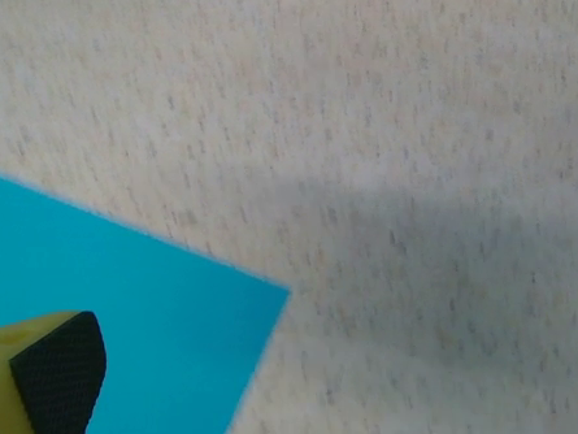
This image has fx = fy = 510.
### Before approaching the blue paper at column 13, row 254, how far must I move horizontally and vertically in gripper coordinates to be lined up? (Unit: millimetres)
153 mm to the left, then 75 mm down

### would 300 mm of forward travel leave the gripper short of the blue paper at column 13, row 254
No

